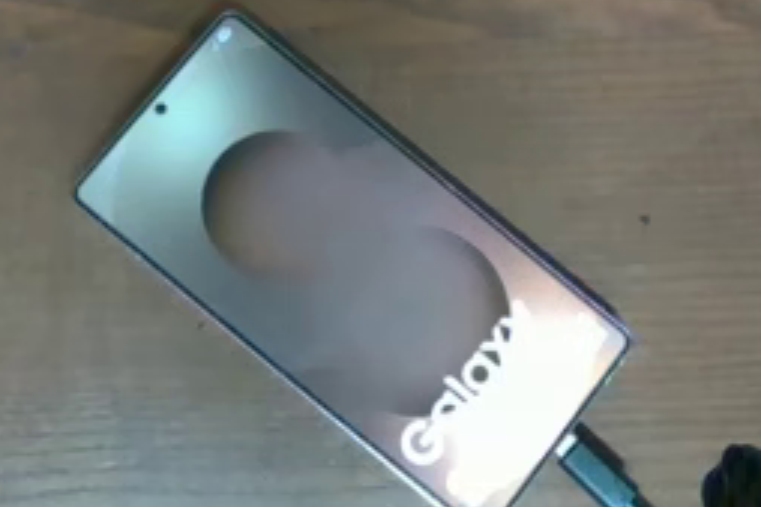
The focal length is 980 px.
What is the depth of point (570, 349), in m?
0.293
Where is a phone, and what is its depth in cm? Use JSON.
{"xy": [292, 214], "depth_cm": 29.4}
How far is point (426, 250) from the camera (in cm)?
29.6
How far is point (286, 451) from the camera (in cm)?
29.1
